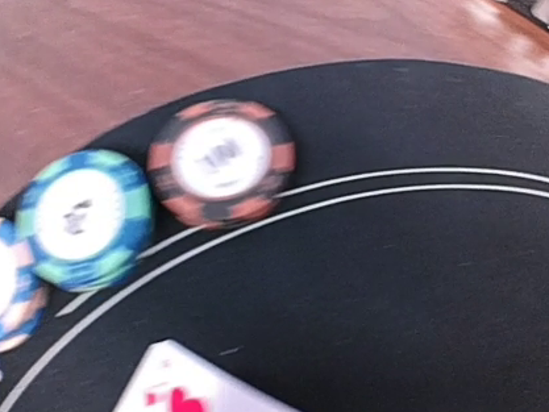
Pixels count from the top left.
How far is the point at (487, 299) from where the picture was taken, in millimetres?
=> I'd say 126 millimetres.
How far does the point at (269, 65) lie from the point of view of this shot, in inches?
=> Around 6.2 inches.
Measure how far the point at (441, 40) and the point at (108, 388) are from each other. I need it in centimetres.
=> 17.3 centimetres
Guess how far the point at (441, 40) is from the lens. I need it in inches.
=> 6.4 inches or so.
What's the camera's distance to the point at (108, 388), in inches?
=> That's 4.6 inches.
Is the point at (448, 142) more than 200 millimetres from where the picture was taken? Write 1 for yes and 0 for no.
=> 0
